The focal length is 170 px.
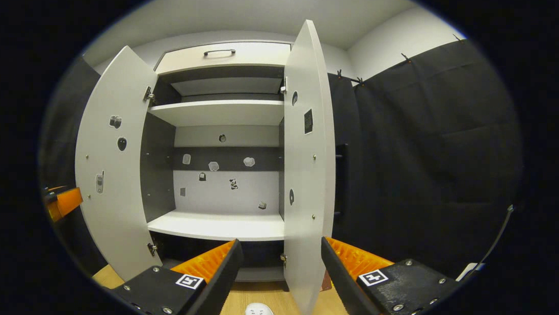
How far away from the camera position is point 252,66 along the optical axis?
0.495m

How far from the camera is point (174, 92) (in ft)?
1.984

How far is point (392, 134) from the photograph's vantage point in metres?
0.783

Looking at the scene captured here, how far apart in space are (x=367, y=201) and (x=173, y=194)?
1077 millimetres

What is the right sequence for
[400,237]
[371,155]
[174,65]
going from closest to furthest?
[174,65]
[400,237]
[371,155]

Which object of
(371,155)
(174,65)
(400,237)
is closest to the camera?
(174,65)

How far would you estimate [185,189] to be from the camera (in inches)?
27.95

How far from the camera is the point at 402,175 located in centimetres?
70.0

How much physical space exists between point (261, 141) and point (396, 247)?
1.036m

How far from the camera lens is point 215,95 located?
0.726 meters

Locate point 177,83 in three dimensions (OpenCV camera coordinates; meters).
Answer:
(-0.452, -0.376, 0.548)

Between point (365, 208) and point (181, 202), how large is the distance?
102.9 cm

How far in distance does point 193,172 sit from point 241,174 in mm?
248

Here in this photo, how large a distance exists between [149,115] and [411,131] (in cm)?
122.8

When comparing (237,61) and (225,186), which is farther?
(225,186)

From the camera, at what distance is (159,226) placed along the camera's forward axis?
419mm

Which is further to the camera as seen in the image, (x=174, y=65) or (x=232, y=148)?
(x=232, y=148)

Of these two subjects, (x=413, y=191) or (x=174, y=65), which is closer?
(x=174, y=65)

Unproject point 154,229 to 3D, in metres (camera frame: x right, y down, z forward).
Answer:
(-0.450, 0.286, 0.400)

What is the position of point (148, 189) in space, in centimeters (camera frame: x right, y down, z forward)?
(-49.9, 13.2, 46.0)

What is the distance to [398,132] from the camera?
744 millimetres

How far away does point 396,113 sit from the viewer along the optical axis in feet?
2.474

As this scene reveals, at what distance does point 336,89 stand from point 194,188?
1.031 metres
